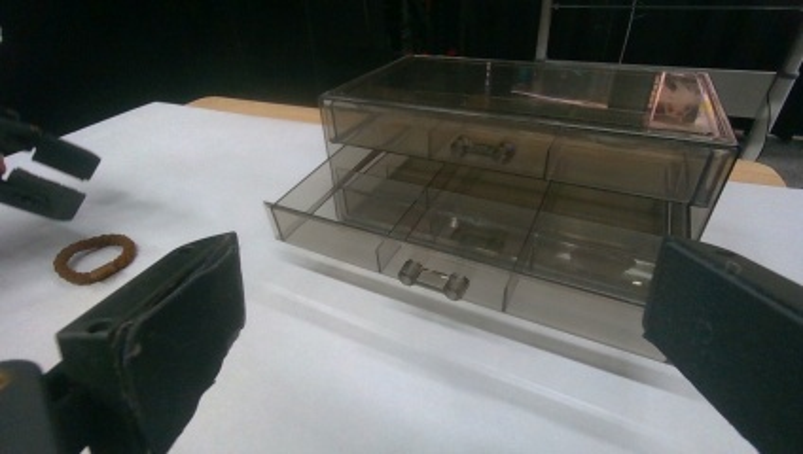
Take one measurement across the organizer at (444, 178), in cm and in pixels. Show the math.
Physical size: about 23.3 cm
Opposite edges: (322, 113), (706, 224)
Size in pixels = sqrt((706 - 322)^2 + (224 - 113)^2) = 400 px
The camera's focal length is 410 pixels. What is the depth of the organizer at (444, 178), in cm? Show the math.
Distance = focal length * physical size / size in pixels = 410 * 23.3 / 400 = 23.9 cm
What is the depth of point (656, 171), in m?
0.205
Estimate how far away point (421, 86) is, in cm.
36.4
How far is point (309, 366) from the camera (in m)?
0.224
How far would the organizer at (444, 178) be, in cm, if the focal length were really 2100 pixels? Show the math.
Distance = focal length * physical size / size in pixels = 2100 * 23.3 / 400 = 122.3 cm
